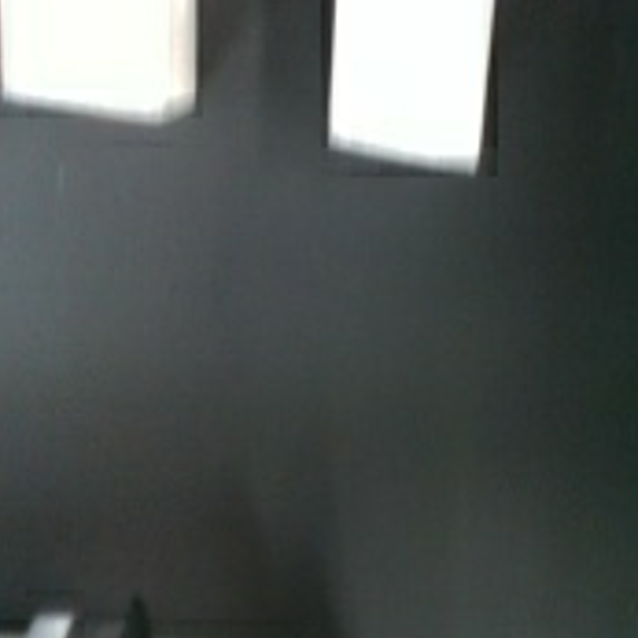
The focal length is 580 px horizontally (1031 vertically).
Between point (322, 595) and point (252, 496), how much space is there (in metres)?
0.025

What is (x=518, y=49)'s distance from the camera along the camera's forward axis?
14.6cm

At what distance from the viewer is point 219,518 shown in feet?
0.517

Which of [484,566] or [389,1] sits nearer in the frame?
[389,1]

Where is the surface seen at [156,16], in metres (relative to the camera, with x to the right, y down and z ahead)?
(-0.031, -0.033, 0.117)

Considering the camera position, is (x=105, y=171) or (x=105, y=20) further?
(x=105, y=171)

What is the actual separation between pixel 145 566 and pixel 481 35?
11.3 cm

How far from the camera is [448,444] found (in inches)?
6.13

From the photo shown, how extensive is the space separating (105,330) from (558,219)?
118 mm

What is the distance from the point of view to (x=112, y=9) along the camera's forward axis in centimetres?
11.6

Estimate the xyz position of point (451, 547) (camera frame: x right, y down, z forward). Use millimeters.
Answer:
(37, 36, 158)

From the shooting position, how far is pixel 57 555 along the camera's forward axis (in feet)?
0.519

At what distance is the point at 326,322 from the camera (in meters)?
0.153

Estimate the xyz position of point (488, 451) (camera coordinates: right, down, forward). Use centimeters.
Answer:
(4.6, 2.0, 15.6)

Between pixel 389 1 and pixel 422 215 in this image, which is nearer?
pixel 389 1

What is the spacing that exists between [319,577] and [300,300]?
0.043 metres

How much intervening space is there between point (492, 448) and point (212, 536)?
0.253 ft

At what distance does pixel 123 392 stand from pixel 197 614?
1.53 inches

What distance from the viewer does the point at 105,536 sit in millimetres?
158

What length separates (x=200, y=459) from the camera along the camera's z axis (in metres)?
0.156

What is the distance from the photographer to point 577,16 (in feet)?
0.475
